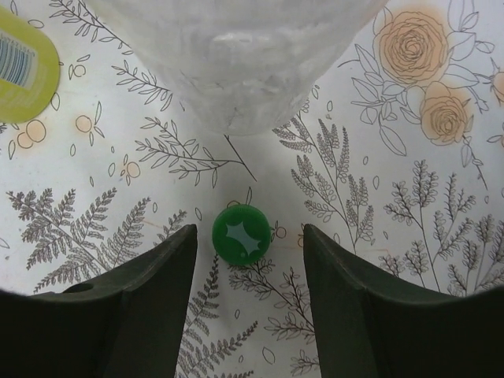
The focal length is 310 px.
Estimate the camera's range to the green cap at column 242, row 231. It's roughly 15.1 cm from the lens.
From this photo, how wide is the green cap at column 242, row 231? Approximately 2.8 cm.
